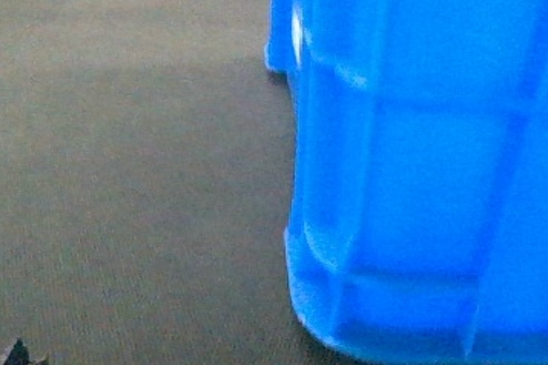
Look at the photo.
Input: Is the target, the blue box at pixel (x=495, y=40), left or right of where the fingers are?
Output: right
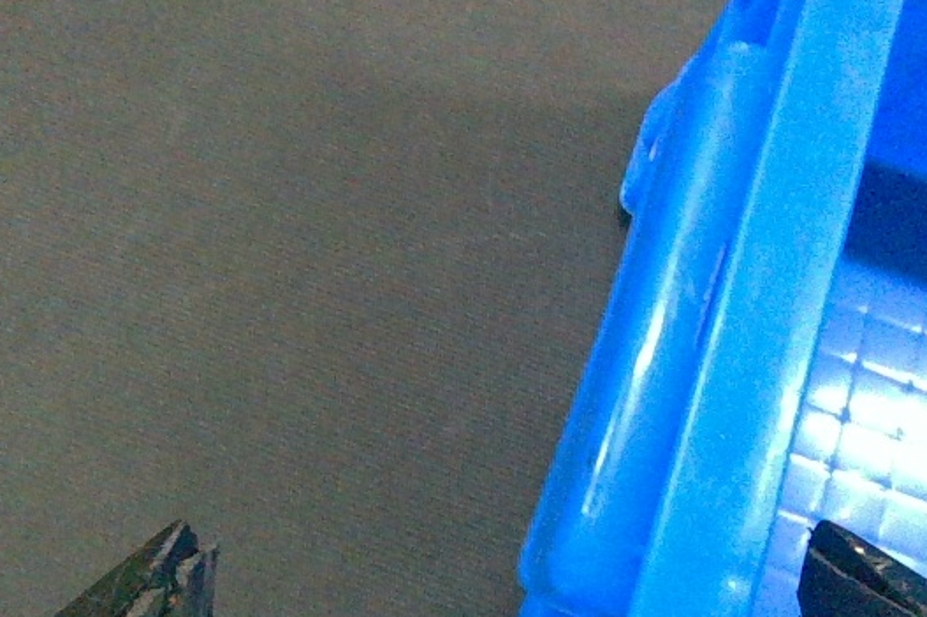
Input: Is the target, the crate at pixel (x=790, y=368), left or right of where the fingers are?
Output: right
